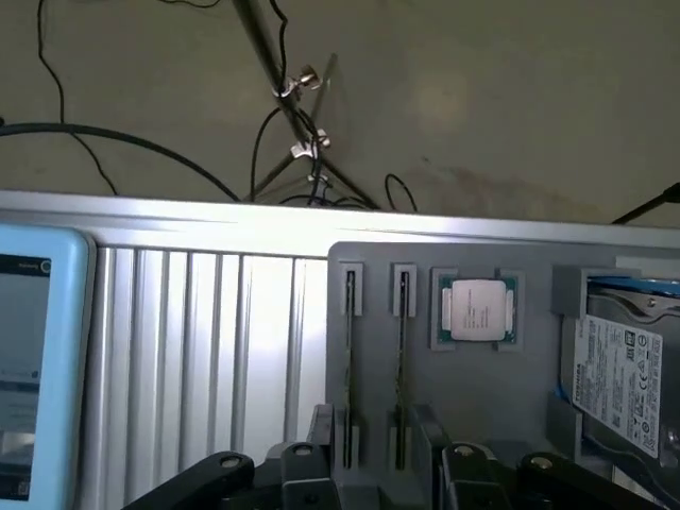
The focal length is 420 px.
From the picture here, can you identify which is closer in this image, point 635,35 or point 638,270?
point 638,270

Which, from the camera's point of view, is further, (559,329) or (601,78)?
(601,78)

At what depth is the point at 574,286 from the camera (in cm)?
27.0

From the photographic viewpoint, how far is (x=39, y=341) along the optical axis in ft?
0.918

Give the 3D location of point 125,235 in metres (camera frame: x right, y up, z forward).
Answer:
(-0.158, 0.018, 0.308)

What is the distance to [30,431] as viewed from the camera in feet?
0.917

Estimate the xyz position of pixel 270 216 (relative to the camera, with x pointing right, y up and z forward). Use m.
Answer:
(-0.051, 0.032, 0.308)

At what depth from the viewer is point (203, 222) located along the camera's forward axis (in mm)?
310

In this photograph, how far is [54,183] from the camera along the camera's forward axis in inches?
45.86

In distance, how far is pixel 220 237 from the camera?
30.8 cm

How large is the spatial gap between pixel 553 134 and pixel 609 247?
1.012 meters

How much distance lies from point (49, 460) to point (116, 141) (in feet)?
3.588

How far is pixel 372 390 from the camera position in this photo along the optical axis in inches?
11.87

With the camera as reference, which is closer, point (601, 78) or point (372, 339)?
point (372, 339)

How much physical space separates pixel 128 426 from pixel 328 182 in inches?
33.02

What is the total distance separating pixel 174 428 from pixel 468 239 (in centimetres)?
26.0

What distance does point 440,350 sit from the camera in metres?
0.292

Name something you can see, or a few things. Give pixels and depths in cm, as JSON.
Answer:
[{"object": "light-blue tablet", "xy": [31, 372], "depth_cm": 28.0}, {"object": "grey holder", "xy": [478, 405], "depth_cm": 30.2}, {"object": "hard drive", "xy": [622, 372], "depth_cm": 23.0}, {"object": "CPU chip", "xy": [474, 310], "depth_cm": 28.7}]
